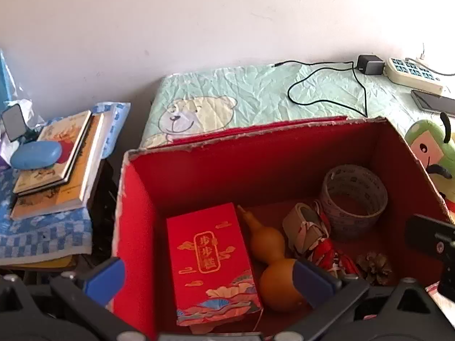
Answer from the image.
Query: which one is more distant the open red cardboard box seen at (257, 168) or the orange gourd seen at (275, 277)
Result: The open red cardboard box.
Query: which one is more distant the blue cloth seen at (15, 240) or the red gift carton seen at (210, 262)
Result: The blue cloth.
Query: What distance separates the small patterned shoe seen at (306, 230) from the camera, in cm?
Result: 28.1 cm.
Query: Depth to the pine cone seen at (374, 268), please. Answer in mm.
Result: 239 mm.
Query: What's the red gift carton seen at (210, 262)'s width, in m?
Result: 0.080 m.
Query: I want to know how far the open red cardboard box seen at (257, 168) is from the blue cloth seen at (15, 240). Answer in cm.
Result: 44.7 cm.
